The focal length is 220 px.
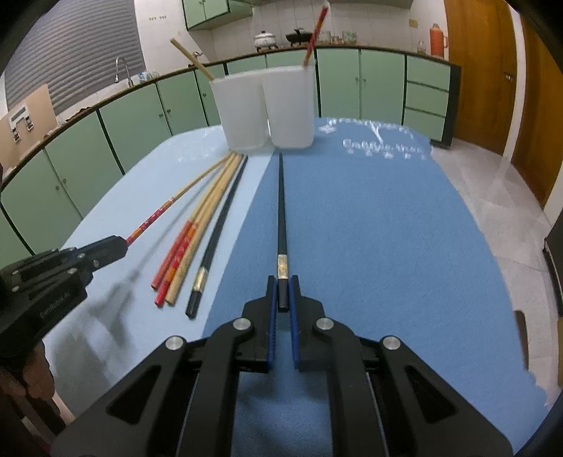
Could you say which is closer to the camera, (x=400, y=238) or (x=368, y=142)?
(x=400, y=238)

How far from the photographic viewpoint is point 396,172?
23.8 centimetres

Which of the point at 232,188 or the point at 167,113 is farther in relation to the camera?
the point at 167,113

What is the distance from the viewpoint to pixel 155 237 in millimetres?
202

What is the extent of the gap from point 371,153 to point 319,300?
0.758ft

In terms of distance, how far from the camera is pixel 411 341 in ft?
0.342

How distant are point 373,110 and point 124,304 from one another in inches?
75.79

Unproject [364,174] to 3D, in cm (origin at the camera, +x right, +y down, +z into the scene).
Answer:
(9.8, -6.5, 23.7)

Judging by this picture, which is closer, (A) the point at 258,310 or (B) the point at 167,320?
(A) the point at 258,310

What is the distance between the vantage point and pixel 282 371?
10.5 centimetres

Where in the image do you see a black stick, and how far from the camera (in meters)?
[281,210], 0.192 meters

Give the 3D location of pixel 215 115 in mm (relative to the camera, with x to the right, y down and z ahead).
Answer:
(-646, -1108, 1807)

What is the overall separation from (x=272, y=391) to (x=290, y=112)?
1.011 feet

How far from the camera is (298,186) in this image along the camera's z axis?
0.233m

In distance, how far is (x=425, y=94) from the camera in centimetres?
115.0

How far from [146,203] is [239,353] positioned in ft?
0.881

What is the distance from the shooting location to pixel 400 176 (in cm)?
22.9

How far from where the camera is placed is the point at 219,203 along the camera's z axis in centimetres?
22.8
